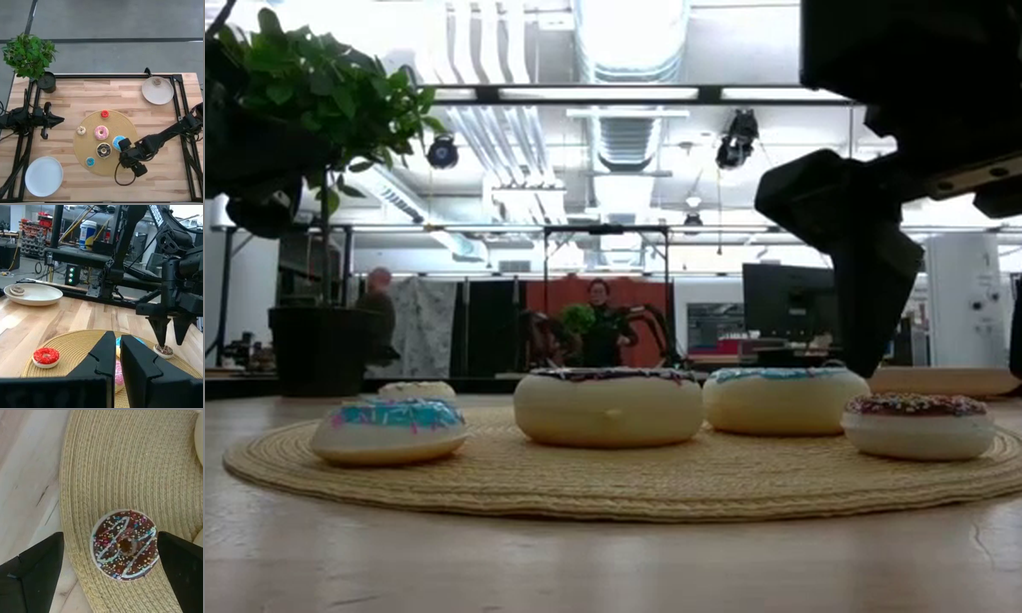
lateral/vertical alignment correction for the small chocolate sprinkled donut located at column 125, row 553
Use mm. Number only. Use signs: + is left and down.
(-7, 10)
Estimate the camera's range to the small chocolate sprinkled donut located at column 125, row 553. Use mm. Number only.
116
